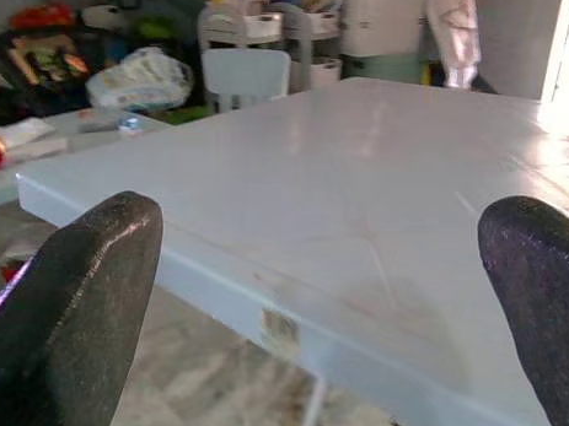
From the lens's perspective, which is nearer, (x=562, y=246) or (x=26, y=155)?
(x=562, y=246)

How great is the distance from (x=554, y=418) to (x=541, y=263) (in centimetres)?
2.5

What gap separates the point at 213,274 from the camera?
0.381m

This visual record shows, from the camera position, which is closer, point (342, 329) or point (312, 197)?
point (342, 329)

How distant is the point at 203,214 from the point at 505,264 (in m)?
0.392

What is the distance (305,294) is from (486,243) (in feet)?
0.855

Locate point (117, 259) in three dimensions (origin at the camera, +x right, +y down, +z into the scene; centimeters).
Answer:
(-2.6, 0.7, 7.8)

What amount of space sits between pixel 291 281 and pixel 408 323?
3.48 inches

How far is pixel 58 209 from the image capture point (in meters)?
0.509

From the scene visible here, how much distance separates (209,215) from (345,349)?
0.205m

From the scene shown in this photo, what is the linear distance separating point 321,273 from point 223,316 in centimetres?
8.1

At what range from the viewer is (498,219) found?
0.318ft

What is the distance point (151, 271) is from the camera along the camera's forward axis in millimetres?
101

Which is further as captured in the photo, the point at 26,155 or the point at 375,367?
the point at 26,155

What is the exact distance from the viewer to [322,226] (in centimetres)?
44.9

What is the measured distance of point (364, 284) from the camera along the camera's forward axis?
14.48 inches

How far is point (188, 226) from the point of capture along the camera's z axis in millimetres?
449

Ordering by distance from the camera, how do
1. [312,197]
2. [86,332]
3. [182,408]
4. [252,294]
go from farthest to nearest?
[182,408] → [312,197] → [252,294] → [86,332]

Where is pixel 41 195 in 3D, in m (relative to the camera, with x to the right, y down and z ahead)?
(-0.258, -0.019, 0.526)

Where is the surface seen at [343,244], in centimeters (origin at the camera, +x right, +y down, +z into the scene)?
(4.9, 2.6, 41.8)

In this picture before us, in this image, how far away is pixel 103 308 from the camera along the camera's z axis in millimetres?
73

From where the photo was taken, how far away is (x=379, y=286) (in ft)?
1.202

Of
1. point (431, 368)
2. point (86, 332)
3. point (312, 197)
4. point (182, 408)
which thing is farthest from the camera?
point (182, 408)
